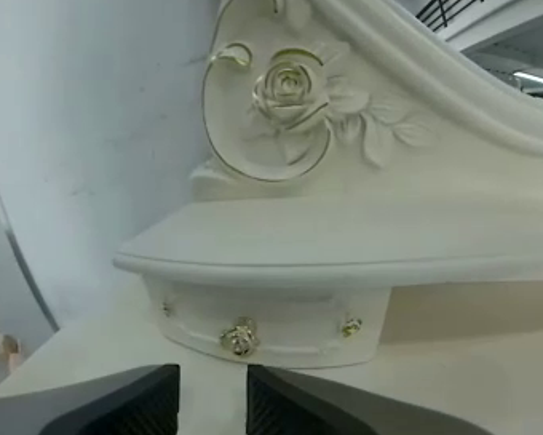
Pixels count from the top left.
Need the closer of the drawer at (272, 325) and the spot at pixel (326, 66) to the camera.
the drawer at (272, 325)
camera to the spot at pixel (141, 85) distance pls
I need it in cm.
28.7 cm
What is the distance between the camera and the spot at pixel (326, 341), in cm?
15.0 cm
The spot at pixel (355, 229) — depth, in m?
0.163 m
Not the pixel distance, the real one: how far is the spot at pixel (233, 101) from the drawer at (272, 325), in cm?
20.4 cm
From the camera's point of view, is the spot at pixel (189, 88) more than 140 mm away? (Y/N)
Y
